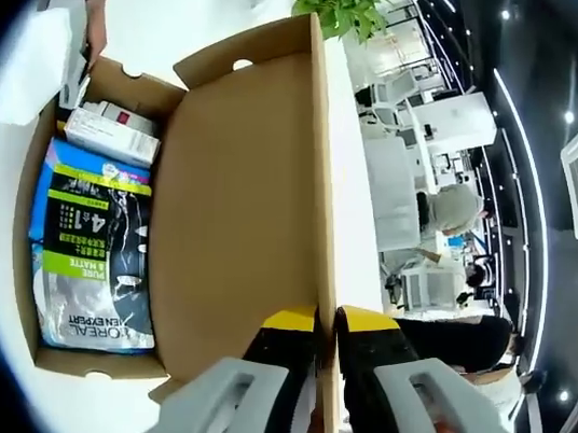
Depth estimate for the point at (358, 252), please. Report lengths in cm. 65.5 centimeters.
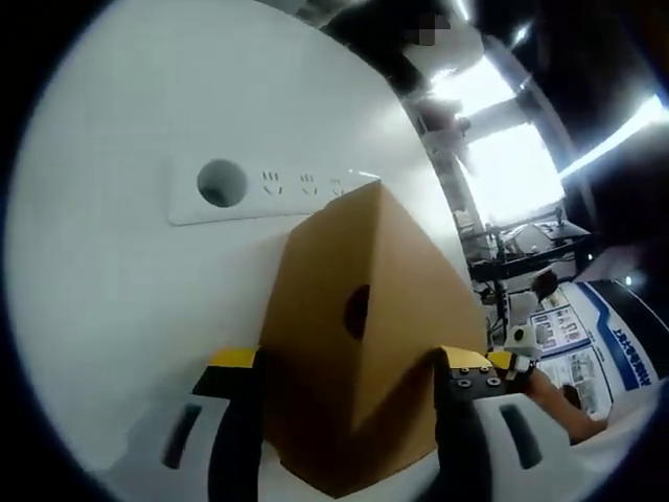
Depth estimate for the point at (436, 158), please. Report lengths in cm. 216.4 centimeters.
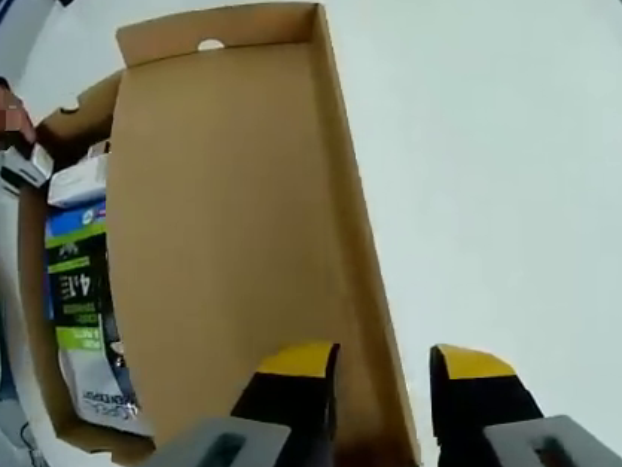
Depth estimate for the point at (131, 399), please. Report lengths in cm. 17.7 centimeters.
